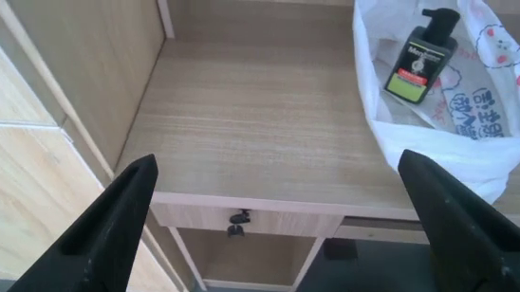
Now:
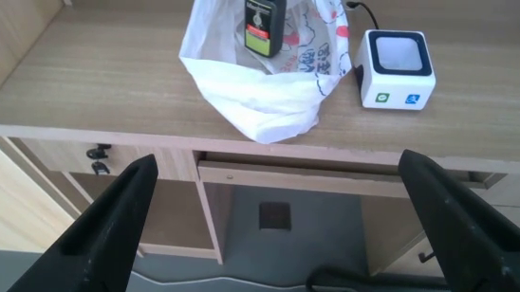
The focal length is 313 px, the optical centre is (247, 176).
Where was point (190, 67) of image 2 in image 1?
[380, 131]
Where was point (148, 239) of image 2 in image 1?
[216, 274]
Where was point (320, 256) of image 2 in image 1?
[392, 287]
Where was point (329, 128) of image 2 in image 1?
[515, 192]
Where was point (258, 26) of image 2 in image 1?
[416, 71]
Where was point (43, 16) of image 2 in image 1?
[152, 54]
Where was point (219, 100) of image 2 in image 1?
hidden
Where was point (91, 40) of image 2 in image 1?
[209, 81]
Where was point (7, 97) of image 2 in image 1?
[136, 154]
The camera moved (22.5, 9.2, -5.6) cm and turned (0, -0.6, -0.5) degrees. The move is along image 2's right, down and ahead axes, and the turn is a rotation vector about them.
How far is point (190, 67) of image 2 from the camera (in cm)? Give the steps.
Same point in image 1: (380, 131)
Lens distortion: small
With the camera's turn undone = (380, 131) rotated by (0, 0.6, 0.5) degrees = (384, 132)
Parallax in x = 384 - 190 = 194 px
Pixels from centre = 384 - 247 = 137 px
Depth = (focal length * move right - pixels from centre * move ahead) / parallax = (313 * 22.5 - 137 * (-5.6)) / 194 = (7042.5 - (-767.2)) / 194 = 7809.7 / 194 = 40.3 cm
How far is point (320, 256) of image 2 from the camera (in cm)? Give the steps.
Same point in image 1: (392, 287)
Lens distortion: small
With the camera's turn undone = (392, 287) rotated by (0, 0.6, 0.5) degrees = (395, 289)
Parallax in x = 395 - 320 = 75 px
Pixels from centre = 395 - 247 = 148 px
Depth = (focal length * move right - pixels from centre * move ahead) / parallax = (313 * 22.5 - 148 * (-5.6)) / 75 = (7042.5 - (-828.8)) / 75 = 7871.3 / 75 = 105.0 cm
